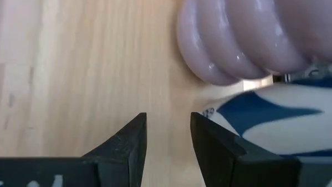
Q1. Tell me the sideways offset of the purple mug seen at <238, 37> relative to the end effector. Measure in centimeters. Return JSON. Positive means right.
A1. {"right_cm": 4.3}

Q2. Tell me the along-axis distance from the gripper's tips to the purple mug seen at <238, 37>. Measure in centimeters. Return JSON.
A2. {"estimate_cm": 2.1}

